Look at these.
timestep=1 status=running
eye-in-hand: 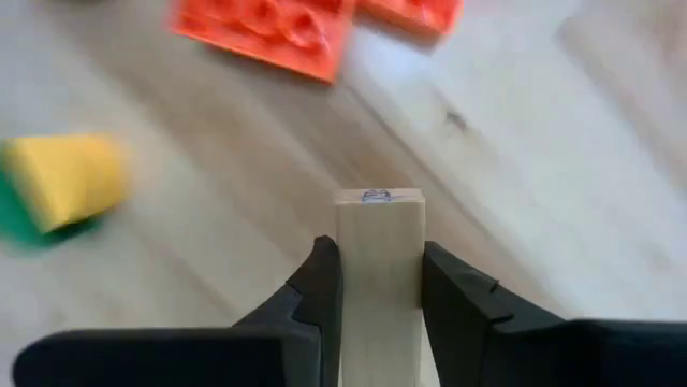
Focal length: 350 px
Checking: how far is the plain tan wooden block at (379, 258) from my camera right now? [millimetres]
95 millimeters
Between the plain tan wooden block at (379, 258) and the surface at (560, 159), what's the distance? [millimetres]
115 millimeters
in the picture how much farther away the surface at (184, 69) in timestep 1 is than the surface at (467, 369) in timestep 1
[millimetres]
87 millimeters
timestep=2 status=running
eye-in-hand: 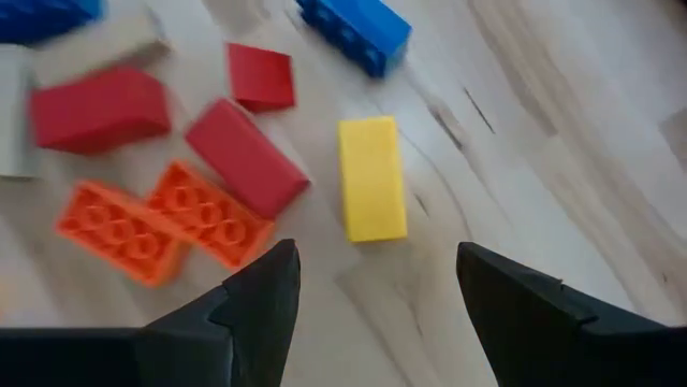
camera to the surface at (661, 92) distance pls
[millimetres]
195 millimeters
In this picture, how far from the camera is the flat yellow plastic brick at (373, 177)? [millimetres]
173 millimeters
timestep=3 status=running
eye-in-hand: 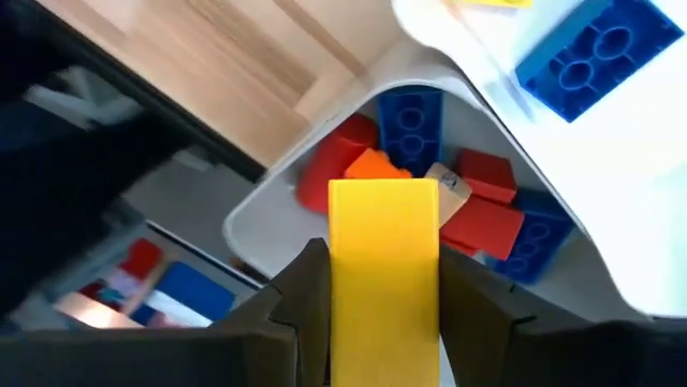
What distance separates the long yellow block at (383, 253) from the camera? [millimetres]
91 millimeters
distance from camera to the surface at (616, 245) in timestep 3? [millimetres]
164 millimeters
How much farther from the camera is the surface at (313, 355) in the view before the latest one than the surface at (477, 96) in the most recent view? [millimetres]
76 millimeters
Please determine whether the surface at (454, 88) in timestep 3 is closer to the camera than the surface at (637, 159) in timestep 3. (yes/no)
yes
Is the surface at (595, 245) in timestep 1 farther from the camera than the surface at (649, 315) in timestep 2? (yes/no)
no
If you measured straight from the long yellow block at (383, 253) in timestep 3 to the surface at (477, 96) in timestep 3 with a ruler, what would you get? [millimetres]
73 millimeters
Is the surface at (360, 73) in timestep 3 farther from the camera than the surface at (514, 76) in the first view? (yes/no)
yes
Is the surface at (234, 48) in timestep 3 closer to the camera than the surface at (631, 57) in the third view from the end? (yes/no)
no
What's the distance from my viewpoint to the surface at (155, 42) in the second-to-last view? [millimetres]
198 millimeters
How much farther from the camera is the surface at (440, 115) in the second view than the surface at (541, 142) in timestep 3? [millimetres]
43 millimeters
